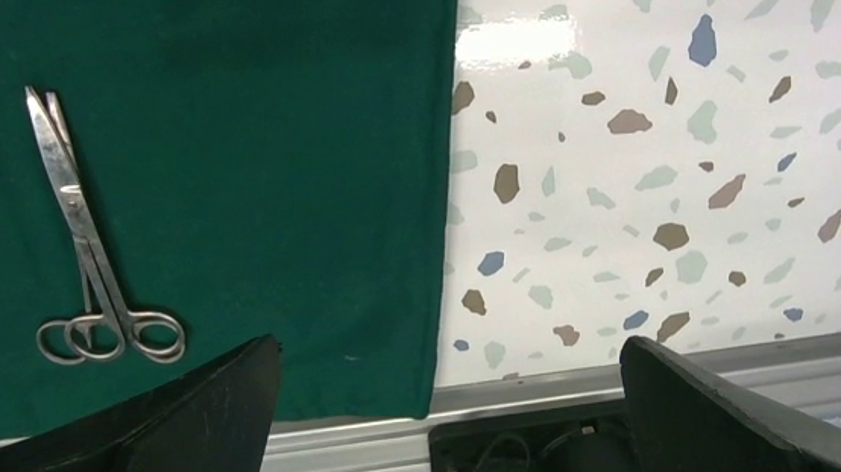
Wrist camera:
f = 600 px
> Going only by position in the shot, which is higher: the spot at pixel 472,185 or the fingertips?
The spot at pixel 472,185 is higher in the shot.
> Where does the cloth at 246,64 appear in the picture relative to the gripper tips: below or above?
The cloth at 246,64 appears above the gripper tips in the picture.
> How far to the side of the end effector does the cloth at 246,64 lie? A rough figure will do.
Probably 8 cm left.
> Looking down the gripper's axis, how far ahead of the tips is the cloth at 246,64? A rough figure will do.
The cloth at 246,64 is 13 cm ahead.
